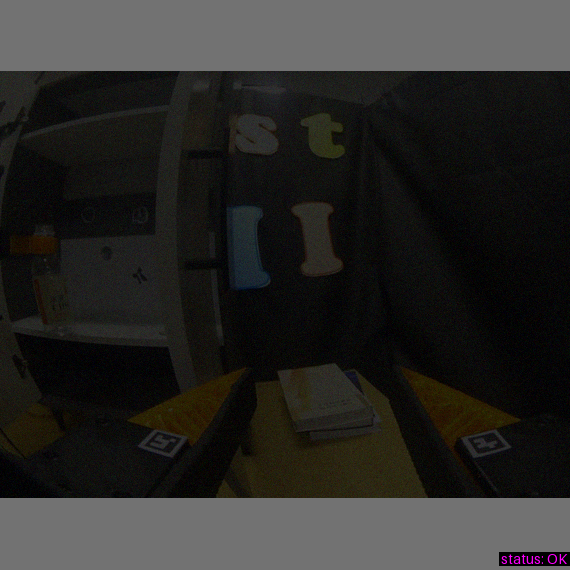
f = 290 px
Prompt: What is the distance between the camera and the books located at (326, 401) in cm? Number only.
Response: 60.2

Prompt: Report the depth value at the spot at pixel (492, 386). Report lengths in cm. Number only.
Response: 62.1

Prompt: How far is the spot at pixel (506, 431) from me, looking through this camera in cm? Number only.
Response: 6.1

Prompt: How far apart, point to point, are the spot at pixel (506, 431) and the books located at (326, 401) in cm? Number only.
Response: 59.6

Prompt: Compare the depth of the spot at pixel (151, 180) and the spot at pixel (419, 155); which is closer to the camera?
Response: spot at pixel (151, 180)

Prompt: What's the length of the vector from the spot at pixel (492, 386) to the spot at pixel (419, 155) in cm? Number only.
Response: 92.6

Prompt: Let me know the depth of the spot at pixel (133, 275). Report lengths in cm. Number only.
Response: 71.2

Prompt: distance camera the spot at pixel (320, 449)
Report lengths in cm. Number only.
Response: 55.1

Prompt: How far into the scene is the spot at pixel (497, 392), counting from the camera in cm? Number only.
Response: 60.5

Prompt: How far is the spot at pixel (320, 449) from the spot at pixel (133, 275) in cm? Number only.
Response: 69.5

